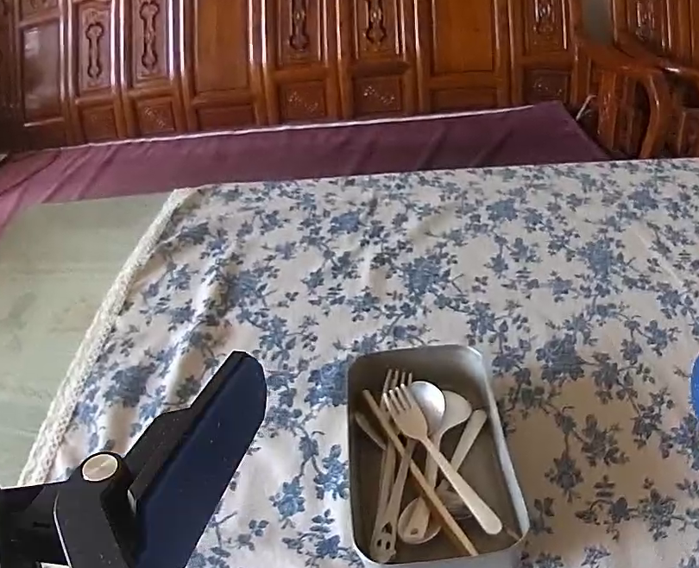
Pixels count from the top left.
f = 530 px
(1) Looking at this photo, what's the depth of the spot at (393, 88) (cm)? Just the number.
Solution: 141.6
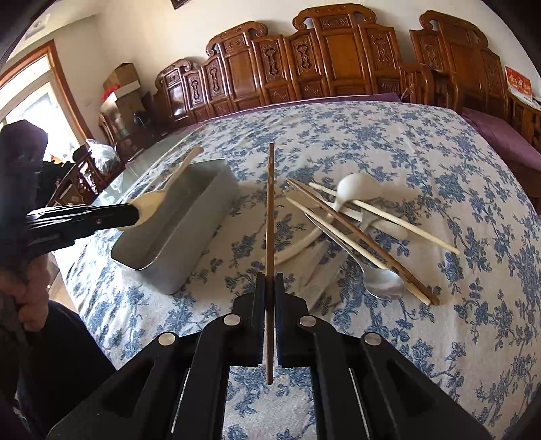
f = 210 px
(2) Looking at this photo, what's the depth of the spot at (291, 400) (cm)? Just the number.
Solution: 11.6
